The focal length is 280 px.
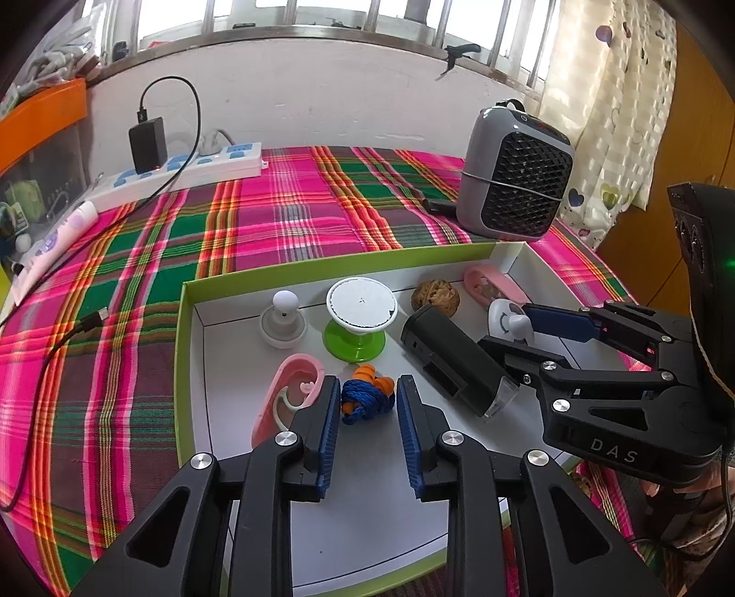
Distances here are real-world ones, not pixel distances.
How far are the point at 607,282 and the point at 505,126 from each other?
24.6cm

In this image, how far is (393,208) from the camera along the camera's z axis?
0.271 metres

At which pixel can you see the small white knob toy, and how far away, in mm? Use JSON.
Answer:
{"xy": [283, 319], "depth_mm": 133}

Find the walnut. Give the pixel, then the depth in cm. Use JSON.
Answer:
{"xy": [435, 297], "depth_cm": 15.5}

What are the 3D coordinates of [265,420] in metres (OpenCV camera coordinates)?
(-0.041, 0.044, 0.103)

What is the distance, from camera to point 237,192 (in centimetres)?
25.7

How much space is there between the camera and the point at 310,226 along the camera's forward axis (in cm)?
22.6

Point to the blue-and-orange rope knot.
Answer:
[367, 396]

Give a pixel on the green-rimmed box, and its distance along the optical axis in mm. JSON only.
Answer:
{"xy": [321, 265], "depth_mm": 146}

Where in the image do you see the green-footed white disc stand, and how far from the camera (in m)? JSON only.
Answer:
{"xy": [361, 319], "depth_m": 0.125}

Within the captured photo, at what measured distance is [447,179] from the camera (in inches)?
14.27

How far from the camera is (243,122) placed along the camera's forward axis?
0.364 metres

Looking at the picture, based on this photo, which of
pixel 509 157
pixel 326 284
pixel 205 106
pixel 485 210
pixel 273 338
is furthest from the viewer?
pixel 205 106

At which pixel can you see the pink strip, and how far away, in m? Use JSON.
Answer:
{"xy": [489, 283], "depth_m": 0.177}

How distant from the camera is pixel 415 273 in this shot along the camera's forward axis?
177 millimetres

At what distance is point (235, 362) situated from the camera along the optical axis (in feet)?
0.441

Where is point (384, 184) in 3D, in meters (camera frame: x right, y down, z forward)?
(0.020, -0.152, 0.313)

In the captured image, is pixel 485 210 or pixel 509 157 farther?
pixel 485 210

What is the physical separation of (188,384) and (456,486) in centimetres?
10.8

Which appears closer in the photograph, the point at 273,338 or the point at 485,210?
the point at 273,338

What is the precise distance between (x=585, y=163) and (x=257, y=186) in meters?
0.722

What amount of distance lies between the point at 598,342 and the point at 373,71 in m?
0.514

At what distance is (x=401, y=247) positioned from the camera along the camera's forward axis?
0.223 m
